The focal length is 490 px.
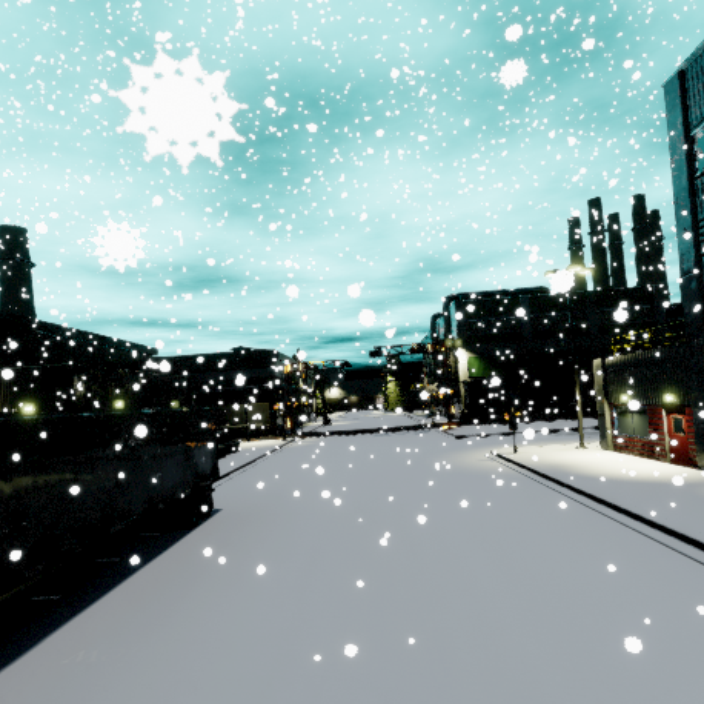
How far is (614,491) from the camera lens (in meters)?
15.9

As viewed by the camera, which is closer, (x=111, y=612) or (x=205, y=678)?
(x=205, y=678)

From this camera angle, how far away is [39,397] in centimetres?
2458

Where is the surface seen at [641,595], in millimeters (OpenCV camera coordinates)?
(5156, 4382, 8528)

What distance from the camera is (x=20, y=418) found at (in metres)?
8.42

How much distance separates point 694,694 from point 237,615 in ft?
23.0

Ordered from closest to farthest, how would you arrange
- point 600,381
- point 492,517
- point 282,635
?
point 282,635 < point 492,517 < point 600,381

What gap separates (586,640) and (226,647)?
5563 mm

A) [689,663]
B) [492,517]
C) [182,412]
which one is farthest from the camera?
[182,412]

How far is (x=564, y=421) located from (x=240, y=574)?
152ft

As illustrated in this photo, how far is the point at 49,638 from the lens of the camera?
826cm

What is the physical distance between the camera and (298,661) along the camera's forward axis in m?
6.98

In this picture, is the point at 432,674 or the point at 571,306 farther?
the point at 571,306

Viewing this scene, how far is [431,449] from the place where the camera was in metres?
34.4

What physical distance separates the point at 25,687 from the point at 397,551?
7.90 meters

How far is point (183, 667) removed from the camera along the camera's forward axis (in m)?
6.99

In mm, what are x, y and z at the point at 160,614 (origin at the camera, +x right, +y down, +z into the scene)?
(-3687, 5077, 9021)

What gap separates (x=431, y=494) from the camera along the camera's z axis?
739 inches

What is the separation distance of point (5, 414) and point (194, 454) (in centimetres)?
861

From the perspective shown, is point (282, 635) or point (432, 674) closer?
point (432, 674)

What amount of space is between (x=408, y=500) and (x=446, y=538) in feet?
17.1

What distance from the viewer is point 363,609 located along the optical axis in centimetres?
867

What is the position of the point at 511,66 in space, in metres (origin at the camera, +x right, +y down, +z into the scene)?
(0.82, -1.45, 2.68)
